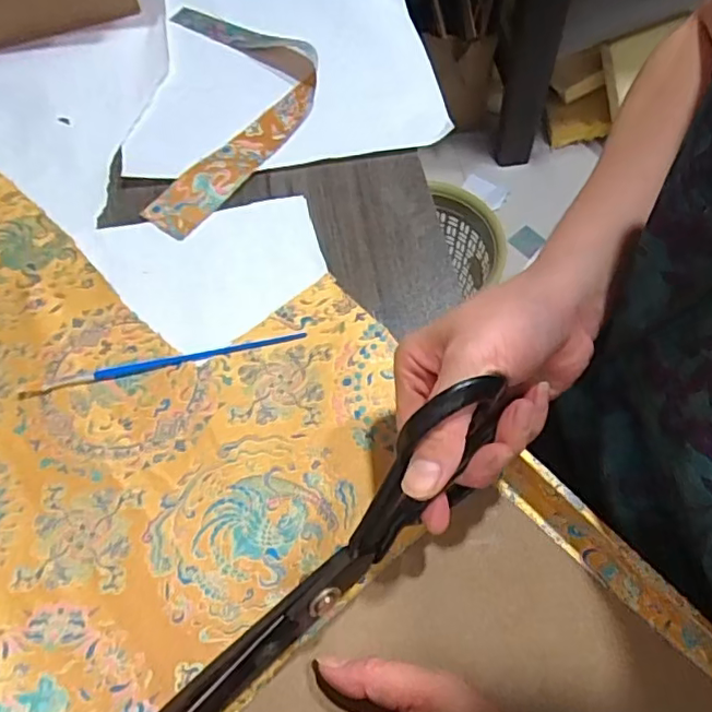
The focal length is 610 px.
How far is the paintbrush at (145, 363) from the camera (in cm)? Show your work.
Edge pixels: (19, 392), (307, 333)
Real span across the line of sight ≈ 17.7 cm
Apparent span = √((307 − 19)² + (392 − 333)²) = 294 px
Distance from the camera = focal length × real span / apparent span = 610 × 17.7 / 294 = 36.7 cm
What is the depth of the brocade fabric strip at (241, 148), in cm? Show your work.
Edge pixels: (215, 17), (180, 240)
Real span across the line of sight ≈ 17.1 cm
Apparent span = √((215 − 180)² + (240 − 17)²) = 226 px
Distance from the camera = focal length × real span / apparent span = 610 × 17.1 / 226 = 46.2 cm
